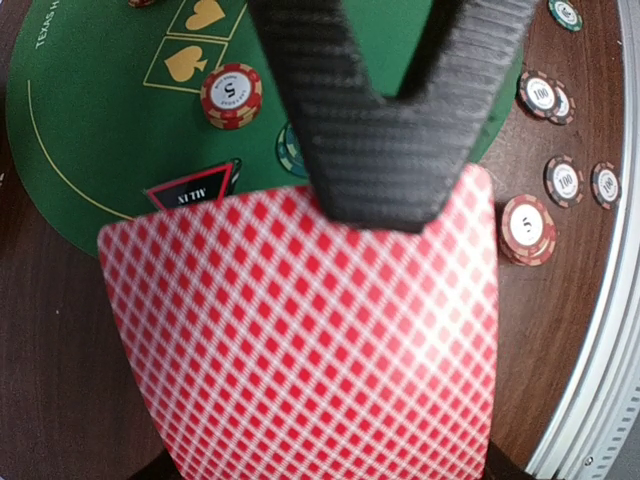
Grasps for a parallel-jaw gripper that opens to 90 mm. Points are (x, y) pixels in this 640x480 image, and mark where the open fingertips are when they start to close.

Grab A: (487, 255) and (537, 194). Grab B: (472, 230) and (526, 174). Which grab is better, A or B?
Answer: A

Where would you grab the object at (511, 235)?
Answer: [[515, 182], [520, 280]]

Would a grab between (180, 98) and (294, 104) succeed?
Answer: Yes

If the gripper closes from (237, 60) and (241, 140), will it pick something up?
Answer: Yes

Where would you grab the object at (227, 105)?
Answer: [[193, 126], [276, 74]]

